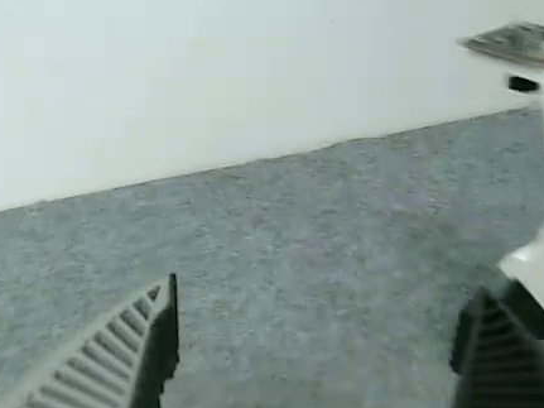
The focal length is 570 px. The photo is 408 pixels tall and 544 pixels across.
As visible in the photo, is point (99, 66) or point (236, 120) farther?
point (236, 120)

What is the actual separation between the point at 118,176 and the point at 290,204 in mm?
160

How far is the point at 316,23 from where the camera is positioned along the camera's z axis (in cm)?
51.7

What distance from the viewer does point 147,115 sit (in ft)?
1.620

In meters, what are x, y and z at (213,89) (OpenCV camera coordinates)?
(-0.052, -0.103, 0.507)

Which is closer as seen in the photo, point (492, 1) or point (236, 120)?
point (236, 120)

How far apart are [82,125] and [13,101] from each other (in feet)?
0.192

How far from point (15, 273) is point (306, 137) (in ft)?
0.992

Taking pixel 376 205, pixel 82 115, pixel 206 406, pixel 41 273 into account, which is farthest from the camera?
pixel 376 205

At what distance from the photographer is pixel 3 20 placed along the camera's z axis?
407mm

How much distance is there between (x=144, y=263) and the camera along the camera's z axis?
43.9 cm

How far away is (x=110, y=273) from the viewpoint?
1.403 ft

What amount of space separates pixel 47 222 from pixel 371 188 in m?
0.291

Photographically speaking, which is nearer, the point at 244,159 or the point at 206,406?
the point at 206,406

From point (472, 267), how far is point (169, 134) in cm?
27.7

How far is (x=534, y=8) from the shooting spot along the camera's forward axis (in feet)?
2.023

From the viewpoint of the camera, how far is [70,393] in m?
0.089

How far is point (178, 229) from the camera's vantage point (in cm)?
47.4

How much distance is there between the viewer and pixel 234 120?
1.748ft

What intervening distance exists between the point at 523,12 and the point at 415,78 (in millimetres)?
132

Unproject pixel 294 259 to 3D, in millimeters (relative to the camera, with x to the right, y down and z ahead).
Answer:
(18, 44, 452)

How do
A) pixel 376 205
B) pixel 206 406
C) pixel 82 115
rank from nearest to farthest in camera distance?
pixel 206 406, pixel 82 115, pixel 376 205

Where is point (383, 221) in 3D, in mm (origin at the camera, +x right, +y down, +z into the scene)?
(94, 15, 496)
